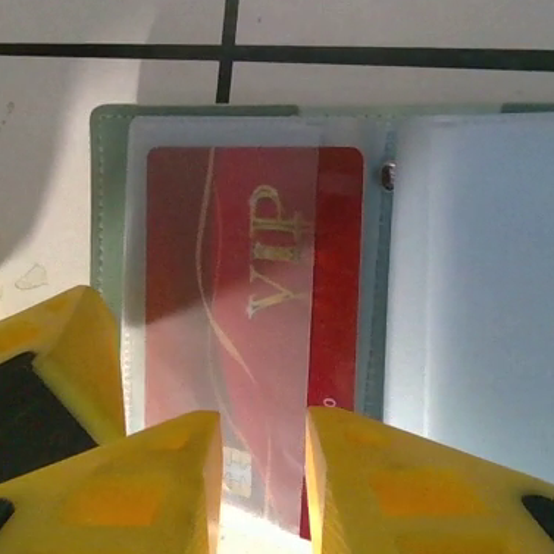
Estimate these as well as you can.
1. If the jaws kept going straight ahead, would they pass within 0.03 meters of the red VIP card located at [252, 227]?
yes
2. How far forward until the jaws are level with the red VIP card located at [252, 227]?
4.7 centimeters
